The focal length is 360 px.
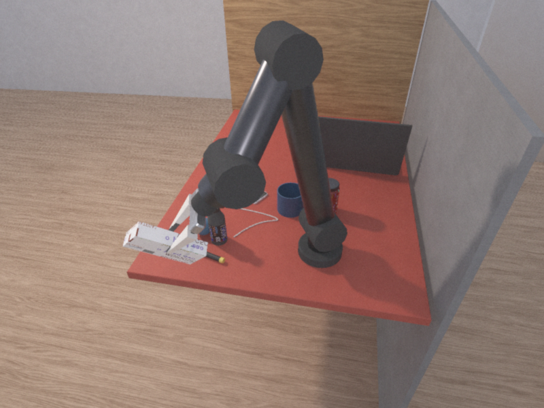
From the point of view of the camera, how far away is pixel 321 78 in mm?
1691

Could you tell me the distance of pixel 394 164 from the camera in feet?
4.434

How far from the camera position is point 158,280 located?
102.5cm

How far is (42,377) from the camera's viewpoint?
165.9 cm

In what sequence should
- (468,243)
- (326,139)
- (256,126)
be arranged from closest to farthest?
(256,126) → (468,243) → (326,139)

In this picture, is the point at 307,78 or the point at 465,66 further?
the point at 465,66

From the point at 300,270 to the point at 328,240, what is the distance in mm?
125

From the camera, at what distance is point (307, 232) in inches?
39.08

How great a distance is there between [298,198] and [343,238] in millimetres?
232

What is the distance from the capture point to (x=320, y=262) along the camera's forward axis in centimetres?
101.1

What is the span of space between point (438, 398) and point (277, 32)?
1.634 meters

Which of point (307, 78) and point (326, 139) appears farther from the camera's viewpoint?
point (326, 139)

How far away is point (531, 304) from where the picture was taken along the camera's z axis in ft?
6.337

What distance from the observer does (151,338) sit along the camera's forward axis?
1.806 meters

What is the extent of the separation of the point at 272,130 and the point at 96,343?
163.0 cm

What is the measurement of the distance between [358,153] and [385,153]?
97 mm

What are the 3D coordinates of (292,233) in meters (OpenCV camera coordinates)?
(0.064, 0.094, 1.144)

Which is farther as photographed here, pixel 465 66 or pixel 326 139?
pixel 326 139

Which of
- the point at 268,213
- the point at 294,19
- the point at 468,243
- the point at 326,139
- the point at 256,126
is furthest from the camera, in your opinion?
the point at 294,19

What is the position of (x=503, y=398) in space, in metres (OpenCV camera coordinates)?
(1.000, 0.841, 1.560)

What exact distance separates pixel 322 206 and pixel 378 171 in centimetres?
57.2

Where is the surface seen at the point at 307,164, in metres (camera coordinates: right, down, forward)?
(0.081, -0.090, 0.818)

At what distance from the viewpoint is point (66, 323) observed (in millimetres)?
1879
